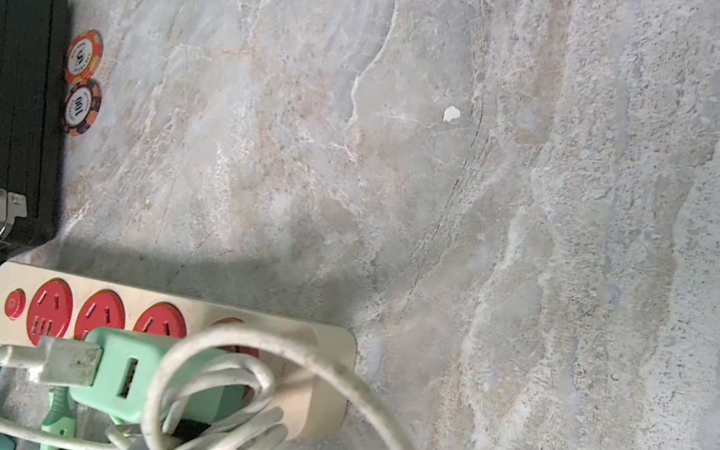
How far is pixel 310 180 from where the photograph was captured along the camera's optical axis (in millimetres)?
263

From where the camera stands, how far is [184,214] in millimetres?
303

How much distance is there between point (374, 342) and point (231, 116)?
16.5 centimetres

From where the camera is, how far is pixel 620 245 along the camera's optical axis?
0.175 meters

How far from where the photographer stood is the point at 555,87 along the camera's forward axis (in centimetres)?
20.7

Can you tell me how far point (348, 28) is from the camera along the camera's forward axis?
0.278 meters

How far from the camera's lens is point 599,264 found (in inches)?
6.95

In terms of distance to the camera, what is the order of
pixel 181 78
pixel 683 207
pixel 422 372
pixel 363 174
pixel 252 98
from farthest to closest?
pixel 181 78 > pixel 252 98 > pixel 363 174 > pixel 422 372 > pixel 683 207

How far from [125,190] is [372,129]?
0.183 meters

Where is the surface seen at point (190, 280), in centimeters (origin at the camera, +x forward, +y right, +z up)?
(28.6, -9.5, -3.1)

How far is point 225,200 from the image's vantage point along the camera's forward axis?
0.289 meters

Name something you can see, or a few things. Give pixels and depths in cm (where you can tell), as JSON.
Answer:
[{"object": "power strip", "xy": [316, 418], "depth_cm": 19.6}, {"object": "white cable", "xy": [382, 429]}, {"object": "green charger", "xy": [120, 379], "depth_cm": 17.1}, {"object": "table", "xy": [613, 147], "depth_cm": 18.7}]

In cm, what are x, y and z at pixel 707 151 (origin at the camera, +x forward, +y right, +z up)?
(16.9, 13.6, 2.7)

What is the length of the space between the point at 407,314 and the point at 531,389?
63 mm

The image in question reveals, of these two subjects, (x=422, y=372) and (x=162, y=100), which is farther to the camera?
(x=162, y=100)

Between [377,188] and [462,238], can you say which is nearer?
[462,238]

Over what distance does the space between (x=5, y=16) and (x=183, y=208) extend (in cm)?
19.6

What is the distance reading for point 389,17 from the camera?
26.6cm
